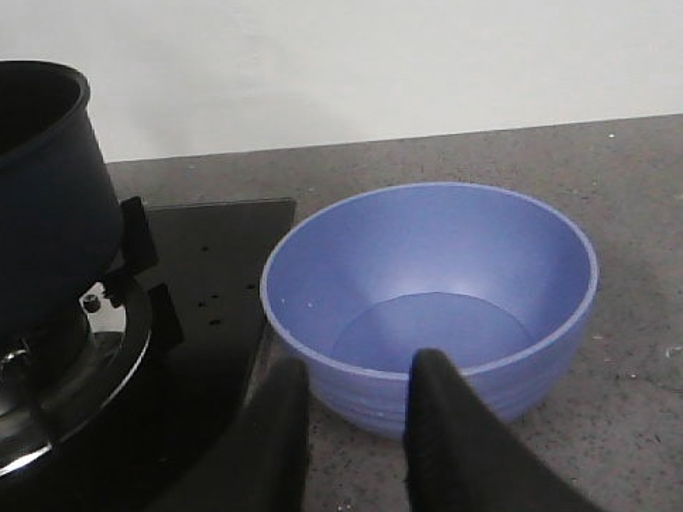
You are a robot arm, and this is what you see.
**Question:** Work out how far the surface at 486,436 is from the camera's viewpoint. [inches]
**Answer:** 3.4 in

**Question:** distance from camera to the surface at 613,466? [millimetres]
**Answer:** 296 mm

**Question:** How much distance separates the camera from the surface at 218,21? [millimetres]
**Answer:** 547 mm

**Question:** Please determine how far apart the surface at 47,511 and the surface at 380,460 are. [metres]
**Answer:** 0.146 m

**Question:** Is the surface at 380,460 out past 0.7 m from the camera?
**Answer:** no

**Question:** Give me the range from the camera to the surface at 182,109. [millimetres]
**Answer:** 592 mm

